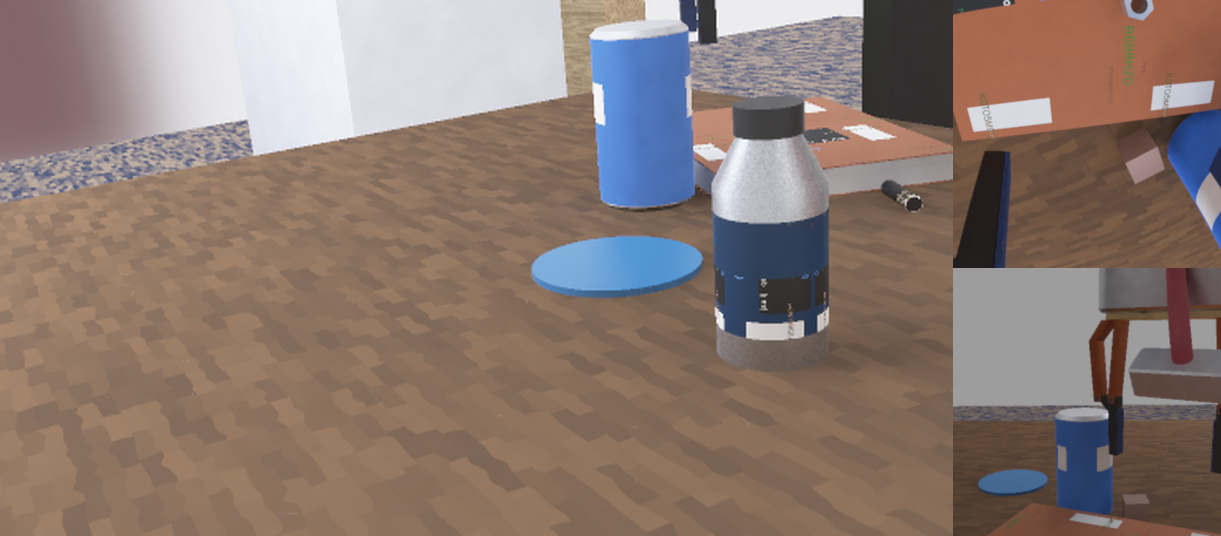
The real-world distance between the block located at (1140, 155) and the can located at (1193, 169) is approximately 0.042 metres.
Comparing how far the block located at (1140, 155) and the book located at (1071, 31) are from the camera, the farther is the block.
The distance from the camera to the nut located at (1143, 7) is 0.138 metres.
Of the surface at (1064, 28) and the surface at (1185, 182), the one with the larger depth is the surface at (1185, 182).
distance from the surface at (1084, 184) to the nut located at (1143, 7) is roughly 0.158 metres
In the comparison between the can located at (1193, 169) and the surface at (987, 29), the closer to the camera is the surface at (987, 29).
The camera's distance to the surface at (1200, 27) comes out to 0.156 metres.
